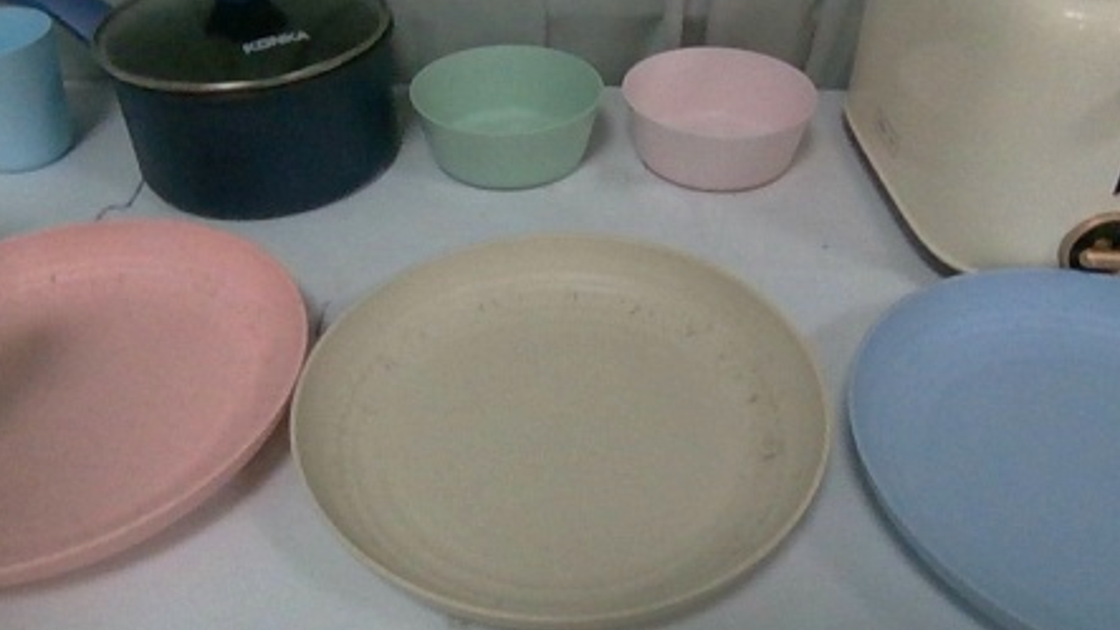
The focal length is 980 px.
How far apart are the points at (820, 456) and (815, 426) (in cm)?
1.7
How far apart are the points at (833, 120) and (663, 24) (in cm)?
12.9
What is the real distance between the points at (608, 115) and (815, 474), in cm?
29.9
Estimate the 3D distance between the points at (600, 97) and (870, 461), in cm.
29.3
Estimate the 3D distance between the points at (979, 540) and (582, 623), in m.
0.165
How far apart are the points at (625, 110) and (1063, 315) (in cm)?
27.6
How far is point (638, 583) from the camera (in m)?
0.373
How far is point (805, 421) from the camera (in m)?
0.416
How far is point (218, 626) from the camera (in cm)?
35.9
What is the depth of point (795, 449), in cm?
41.1
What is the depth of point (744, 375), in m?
0.461
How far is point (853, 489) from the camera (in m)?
0.403
